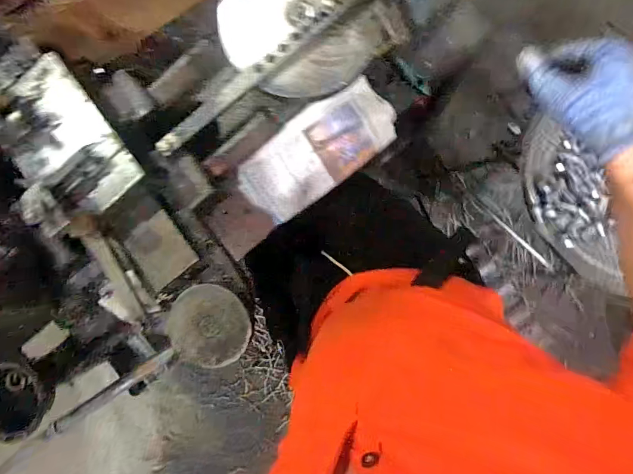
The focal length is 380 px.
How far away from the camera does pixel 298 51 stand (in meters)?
0.435

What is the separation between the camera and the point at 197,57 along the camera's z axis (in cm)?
47.6

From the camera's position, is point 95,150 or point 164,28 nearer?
point 95,150

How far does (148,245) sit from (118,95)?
0.629 feet

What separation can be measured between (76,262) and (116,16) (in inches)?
13.97

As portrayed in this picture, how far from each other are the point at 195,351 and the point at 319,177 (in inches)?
11.88

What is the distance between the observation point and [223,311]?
1.457 feet

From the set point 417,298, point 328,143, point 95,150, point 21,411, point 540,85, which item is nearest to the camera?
point 540,85

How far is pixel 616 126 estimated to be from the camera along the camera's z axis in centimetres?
33.0

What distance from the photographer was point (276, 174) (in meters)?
0.569

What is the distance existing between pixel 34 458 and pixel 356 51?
640mm

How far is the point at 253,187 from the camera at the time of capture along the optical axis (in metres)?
0.572

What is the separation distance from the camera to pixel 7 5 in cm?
43.4

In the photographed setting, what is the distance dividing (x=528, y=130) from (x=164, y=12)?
595 mm

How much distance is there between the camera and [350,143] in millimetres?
571

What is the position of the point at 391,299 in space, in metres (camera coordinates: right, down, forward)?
(0.099, 0.083, 0.501)

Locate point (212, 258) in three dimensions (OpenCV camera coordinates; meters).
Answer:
(-0.127, 0.026, 0.465)

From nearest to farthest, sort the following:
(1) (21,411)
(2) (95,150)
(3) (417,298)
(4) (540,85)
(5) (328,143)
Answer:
(4) (540,85), (2) (95,150), (3) (417,298), (5) (328,143), (1) (21,411)

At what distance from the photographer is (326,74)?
45.4cm

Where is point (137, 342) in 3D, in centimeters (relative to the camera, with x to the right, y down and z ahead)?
(-32.7, 19.4, 69.5)

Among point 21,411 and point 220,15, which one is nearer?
point 220,15

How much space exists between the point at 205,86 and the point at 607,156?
0.450 meters

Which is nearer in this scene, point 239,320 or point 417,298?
point 239,320
